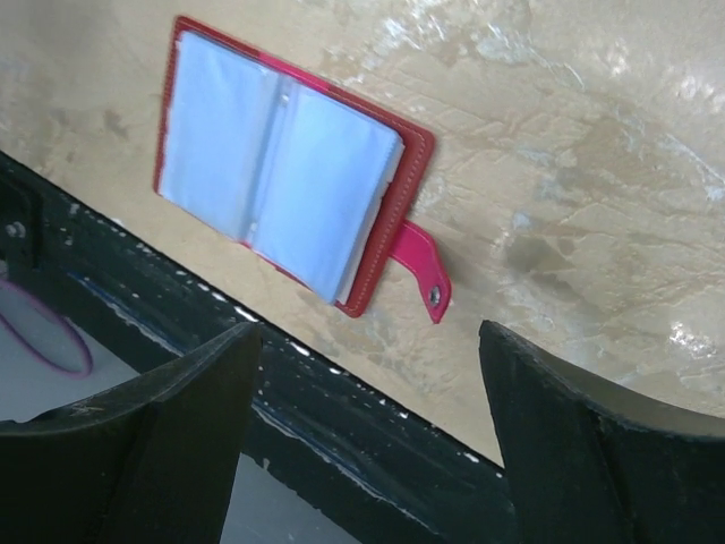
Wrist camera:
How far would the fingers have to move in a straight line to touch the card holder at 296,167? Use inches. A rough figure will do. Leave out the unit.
4
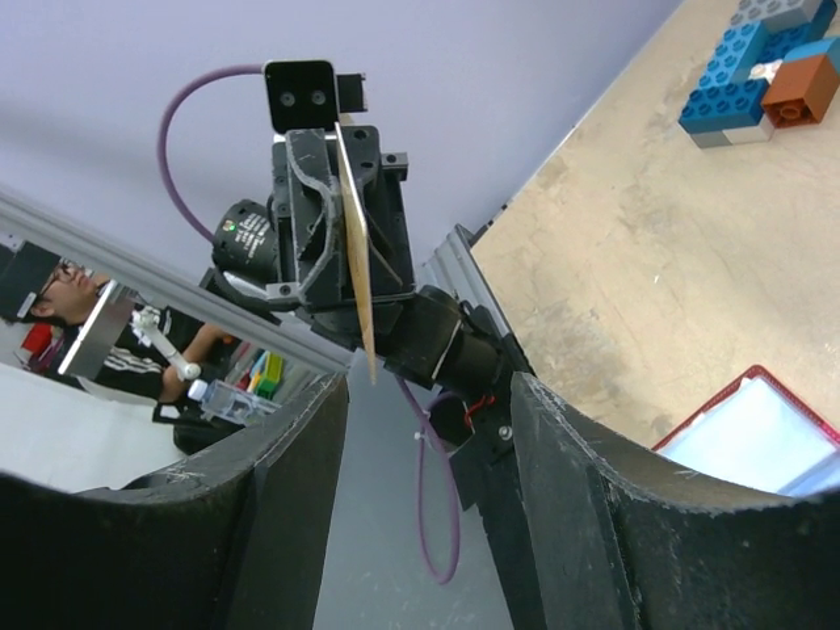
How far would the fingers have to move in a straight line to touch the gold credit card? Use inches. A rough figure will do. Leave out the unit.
3
